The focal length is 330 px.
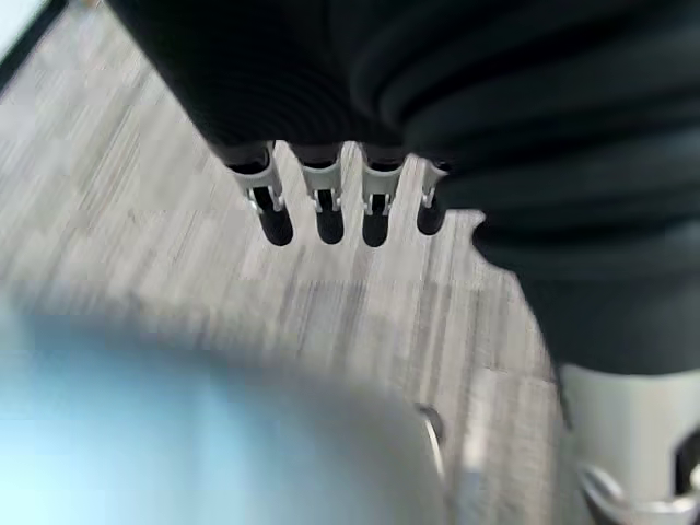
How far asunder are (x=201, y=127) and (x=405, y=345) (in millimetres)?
531

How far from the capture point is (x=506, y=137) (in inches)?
2.28

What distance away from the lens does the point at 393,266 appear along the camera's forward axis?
2.078ft

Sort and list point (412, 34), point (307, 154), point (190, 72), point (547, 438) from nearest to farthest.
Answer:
point (412, 34), point (190, 72), point (307, 154), point (547, 438)

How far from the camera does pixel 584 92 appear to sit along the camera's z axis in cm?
4.8

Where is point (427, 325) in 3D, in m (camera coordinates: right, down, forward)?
(0.121, 0.093, 0.587)

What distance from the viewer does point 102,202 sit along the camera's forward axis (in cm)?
78.9

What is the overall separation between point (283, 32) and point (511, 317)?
23.34 inches

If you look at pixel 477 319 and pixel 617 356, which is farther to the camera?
pixel 477 319

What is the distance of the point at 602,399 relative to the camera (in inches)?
3.18

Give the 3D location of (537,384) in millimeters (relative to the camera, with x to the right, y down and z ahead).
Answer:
(286, 179, 531)

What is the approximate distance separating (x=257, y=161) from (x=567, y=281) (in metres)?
0.104

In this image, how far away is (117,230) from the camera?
75.9 centimetres

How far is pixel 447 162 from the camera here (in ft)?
0.228

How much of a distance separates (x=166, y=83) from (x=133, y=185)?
88.4cm

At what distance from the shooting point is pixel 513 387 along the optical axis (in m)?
0.533

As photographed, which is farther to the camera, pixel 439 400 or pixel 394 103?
pixel 439 400

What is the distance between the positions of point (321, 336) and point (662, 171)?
1.928 ft

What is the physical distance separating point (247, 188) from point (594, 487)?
0.152 metres

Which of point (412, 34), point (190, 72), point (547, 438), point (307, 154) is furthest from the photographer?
point (547, 438)

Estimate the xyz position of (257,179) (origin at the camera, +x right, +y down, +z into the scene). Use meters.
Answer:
(-0.041, -0.037, 0.132)

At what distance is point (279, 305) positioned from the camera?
2.119 ft

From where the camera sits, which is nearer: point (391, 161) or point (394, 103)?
point (394, 103)
